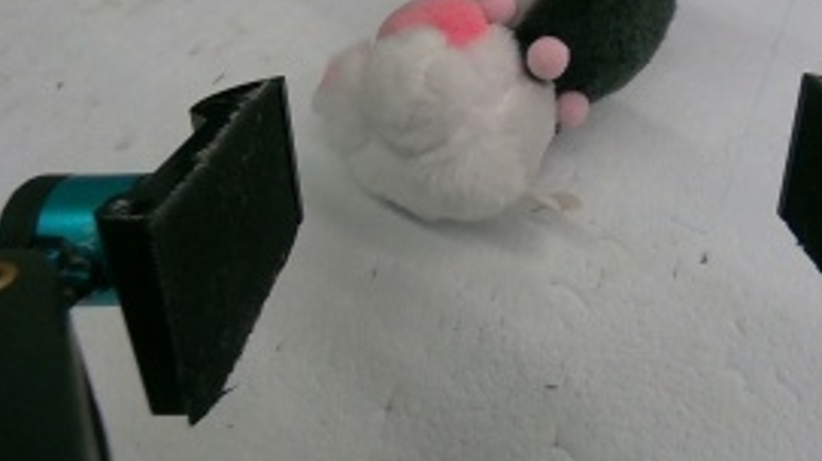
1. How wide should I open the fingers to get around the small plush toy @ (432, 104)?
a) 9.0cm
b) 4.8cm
b
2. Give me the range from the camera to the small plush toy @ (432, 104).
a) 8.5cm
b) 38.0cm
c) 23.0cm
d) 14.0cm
d
